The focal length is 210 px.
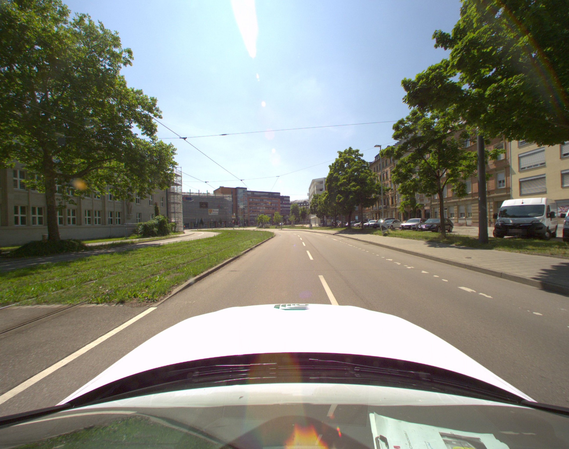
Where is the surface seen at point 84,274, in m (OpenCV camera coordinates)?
(-6.51, 1.63, 6.81)

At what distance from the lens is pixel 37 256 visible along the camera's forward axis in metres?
13.6

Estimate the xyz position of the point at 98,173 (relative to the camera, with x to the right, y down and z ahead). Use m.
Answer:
(-18.74, -4.85, 21.02)

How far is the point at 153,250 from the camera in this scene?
44.3 ft

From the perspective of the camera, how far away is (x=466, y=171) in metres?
14.3

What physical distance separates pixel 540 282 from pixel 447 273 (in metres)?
1.83

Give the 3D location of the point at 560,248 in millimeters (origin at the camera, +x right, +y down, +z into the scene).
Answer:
(10546, 986, 8265)

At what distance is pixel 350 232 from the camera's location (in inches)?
1199

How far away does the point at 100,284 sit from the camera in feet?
18.8

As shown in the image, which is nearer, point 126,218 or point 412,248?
point 412,248

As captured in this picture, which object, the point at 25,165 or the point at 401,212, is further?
the point at 401,212

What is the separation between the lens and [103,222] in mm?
29545

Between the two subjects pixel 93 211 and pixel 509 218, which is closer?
pixel 509 218

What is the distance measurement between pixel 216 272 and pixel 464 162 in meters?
16.4

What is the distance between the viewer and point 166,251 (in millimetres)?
12812

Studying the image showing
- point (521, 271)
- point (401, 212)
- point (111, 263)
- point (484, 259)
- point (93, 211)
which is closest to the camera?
point (521, 271)

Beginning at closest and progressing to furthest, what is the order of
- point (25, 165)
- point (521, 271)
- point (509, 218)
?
point (521, 271)
point (509, 218)
point (25, 165)

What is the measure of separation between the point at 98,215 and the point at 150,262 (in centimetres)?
2928

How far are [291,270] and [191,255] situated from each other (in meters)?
5.82

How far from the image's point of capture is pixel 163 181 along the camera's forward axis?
2096 cm

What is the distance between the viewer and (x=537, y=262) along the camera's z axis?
21.9 feet

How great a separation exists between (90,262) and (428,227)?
24294 millimetres

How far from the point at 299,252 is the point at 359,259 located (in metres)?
3.45
